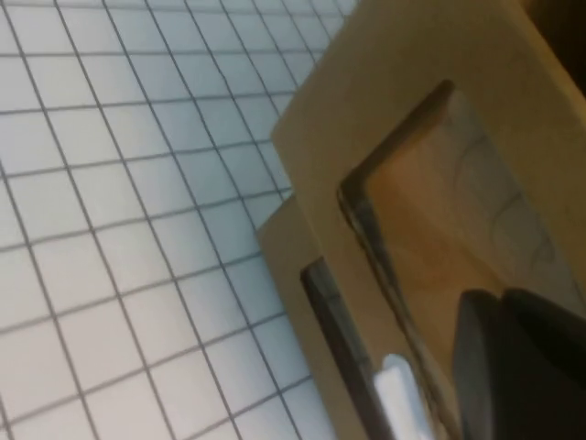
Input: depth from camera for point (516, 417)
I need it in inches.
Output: 2.2 inches
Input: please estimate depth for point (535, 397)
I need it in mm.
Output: 63 millimeters
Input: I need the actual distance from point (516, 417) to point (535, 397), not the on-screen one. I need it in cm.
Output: 0.9 centimeters
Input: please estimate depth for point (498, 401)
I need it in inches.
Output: 2.4 inches
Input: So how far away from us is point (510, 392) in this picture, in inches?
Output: 2.5 inches
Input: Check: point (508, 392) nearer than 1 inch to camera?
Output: no
